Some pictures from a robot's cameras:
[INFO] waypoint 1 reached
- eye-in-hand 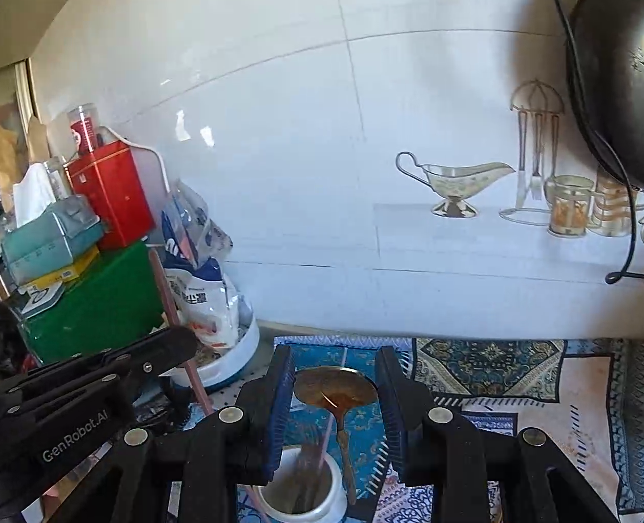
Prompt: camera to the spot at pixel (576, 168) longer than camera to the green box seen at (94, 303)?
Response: nope

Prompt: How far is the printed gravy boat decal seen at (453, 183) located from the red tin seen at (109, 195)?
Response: About 527 mm, straight-line.

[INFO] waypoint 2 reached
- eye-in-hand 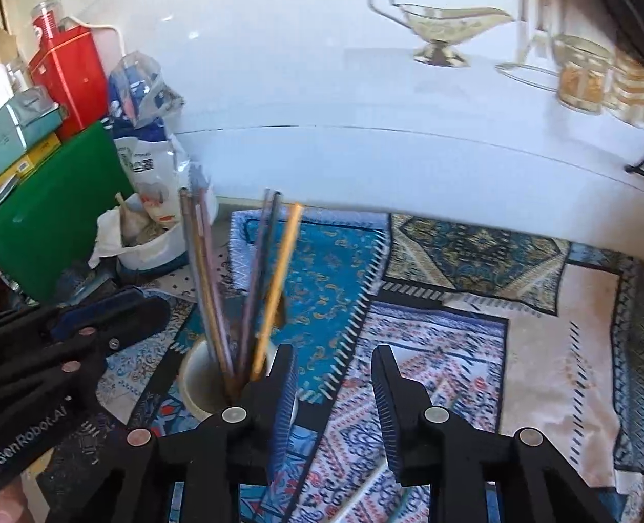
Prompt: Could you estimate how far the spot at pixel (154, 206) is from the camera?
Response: I'd say 372 mm.

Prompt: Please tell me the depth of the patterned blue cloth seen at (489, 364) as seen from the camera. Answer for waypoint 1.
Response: About 411 mm.

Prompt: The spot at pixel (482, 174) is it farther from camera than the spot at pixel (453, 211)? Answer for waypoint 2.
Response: nope

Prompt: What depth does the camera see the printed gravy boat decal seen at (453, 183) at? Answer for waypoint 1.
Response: Close to 323 mm.

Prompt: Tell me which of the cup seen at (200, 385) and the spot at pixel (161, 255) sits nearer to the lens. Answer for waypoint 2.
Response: The cup seen at (200, 385) is closer.

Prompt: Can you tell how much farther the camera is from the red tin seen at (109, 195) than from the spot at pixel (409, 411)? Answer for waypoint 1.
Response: Around 372 mm deeper.

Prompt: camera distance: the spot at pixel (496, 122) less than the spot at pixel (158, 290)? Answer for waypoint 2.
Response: yep

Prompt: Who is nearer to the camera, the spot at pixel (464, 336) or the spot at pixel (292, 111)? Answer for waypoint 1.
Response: The spot at pixel (292, 111) is nearer the lens.

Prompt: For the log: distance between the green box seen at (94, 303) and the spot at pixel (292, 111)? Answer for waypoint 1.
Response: Approximately 420 mm.

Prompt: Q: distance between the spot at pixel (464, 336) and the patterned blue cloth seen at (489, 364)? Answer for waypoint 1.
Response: They're about 62 mm apart.

